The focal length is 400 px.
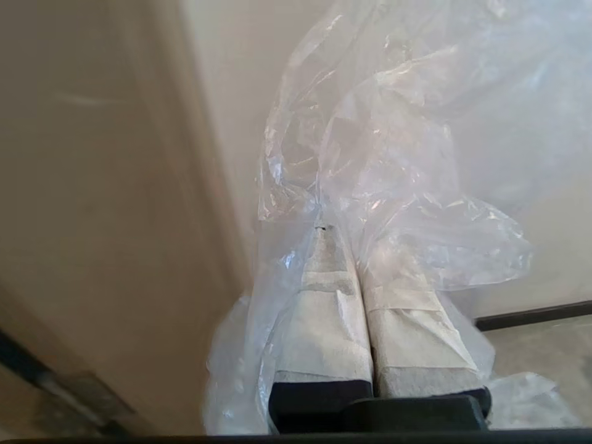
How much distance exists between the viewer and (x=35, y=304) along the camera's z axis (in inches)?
15.11

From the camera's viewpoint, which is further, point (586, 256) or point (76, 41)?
point (586, 256)

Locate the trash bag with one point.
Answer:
(387, 184)

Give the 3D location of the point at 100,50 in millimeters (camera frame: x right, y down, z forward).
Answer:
(-107, -94, 226)

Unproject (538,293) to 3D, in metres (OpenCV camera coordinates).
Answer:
(0.499, 0.148, 0.797)

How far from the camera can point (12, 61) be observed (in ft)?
0.742

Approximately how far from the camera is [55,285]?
1.192 ft

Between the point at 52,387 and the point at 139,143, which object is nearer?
the point at 139,143

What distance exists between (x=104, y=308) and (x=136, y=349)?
0.084 meters

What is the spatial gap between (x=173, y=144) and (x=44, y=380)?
391 mm

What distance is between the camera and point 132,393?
53.3 cm

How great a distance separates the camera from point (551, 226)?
0.635 metres

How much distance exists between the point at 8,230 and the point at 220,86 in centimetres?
22.3

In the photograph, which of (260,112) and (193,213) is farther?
(260,112)

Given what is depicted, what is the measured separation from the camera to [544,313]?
85.4cm

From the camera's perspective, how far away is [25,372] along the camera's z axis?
465 millimetres

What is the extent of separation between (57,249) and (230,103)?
0.695ft

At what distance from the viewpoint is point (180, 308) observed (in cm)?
40.1
